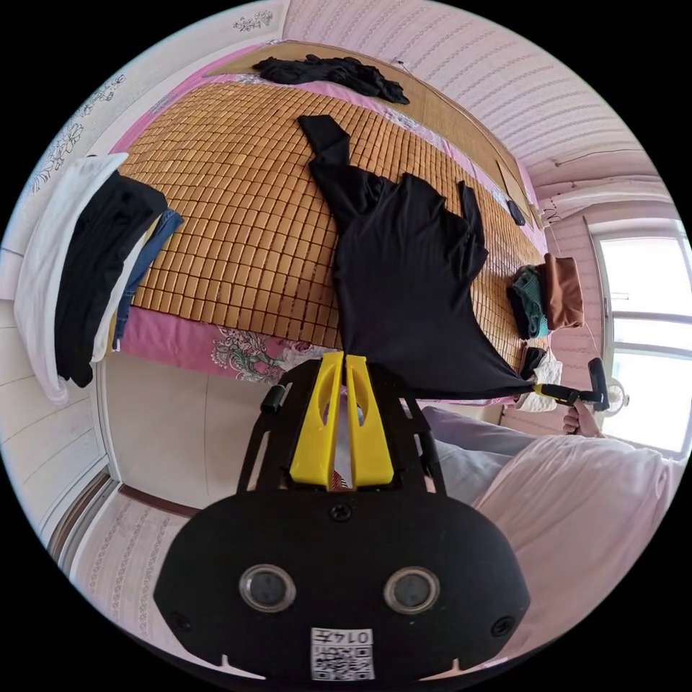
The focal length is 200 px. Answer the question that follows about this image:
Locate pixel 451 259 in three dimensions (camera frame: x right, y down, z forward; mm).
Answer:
(322, -293, 549)

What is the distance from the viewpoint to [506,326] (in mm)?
693

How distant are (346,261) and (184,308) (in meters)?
0.356

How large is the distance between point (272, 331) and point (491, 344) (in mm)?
733

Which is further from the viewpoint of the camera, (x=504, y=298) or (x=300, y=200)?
(x=504, y=298)

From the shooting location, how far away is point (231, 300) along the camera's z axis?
353 mm

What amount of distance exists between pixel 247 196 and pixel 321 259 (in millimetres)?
235

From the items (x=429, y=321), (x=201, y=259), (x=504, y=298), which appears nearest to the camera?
(x=201, y=259)

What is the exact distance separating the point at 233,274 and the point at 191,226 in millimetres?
162

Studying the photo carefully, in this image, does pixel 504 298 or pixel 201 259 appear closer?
pixel 201 259

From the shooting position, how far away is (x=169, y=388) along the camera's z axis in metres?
0.727

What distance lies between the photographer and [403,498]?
0.160 ft

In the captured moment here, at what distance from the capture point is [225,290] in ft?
1.134

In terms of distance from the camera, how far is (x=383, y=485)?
60 mm

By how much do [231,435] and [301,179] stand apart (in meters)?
1.067

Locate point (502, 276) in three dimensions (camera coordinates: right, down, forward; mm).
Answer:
(652, -327, 678)

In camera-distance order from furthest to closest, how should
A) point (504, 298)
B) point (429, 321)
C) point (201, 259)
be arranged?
1. point (504, 298)
2. point (429, 321)
3. point (201, 259)

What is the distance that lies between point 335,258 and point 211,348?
1.041ft

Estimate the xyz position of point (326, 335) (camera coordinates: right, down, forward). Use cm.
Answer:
(-4.9, -3.8, 42.9)

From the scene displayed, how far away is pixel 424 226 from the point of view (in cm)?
50.9

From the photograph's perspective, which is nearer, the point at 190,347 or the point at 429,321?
the point at 190,347

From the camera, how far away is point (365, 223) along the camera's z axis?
0.426 metres

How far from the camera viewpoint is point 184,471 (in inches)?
29.95
